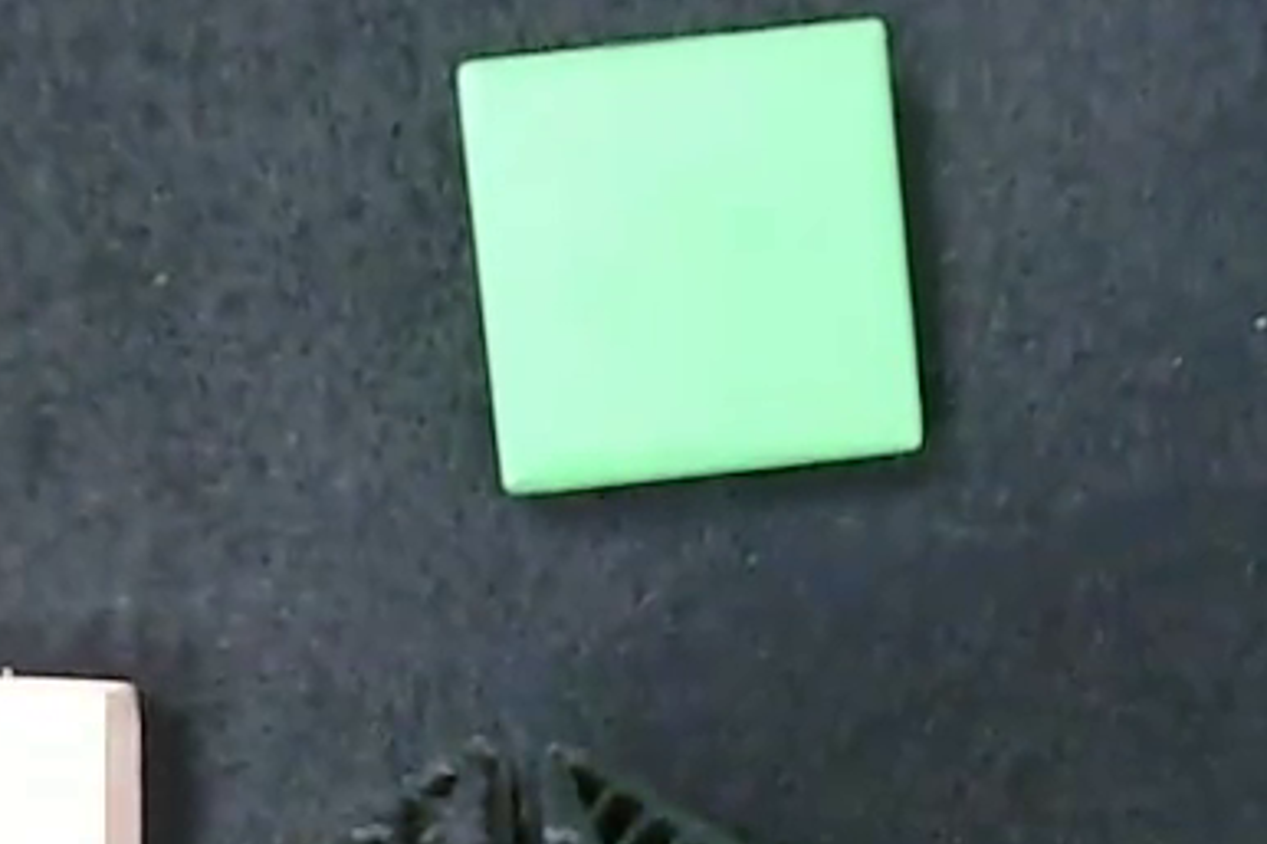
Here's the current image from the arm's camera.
- width (the green square): 36mm.
